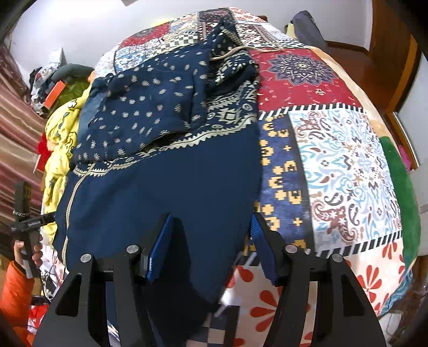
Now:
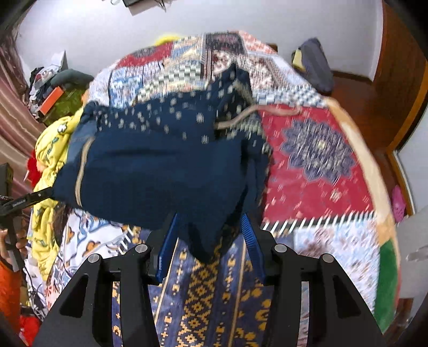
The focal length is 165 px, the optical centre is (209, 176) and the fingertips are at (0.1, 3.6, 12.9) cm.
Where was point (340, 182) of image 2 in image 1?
[322, 84]
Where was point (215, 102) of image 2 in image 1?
[210, 44]
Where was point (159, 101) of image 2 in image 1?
[164, 54]
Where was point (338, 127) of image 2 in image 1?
[319, 59]
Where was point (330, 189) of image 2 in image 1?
[314, 88]
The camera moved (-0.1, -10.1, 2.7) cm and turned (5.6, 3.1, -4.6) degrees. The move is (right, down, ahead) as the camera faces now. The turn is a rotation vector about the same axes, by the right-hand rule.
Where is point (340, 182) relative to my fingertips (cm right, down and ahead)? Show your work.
Same point in image 1: (322, 84)
Lens distortion: too large to triangulate
Depth ≈ 14.7 cm
Right of the camera ≈ 15.2 cm
Down from the camera ≈ 0.7 cm
Offset = (right, down, depth) - fingertips = (15.2, 0.7, 14.7) - (0.1, 3.6, 12.9) = (15.1, -2.9, 1.8) cm
Between the fingers? no
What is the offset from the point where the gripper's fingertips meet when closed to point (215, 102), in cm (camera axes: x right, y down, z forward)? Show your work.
Same point in image 1: (210, 44)
Lens distortion: too large to triangulate
Depth ≈ 21.0 cm
Right of the camera ≈ 0.9 cm
Down from the camera ≈ -10.3 cm
Offset = (right, down, depth) - fingertips = (0.9, -10.3, 21.0) - (0.1, 3.6, 12.9) = (0.8, -13.9, 8.1) cm
Between the fingers? no
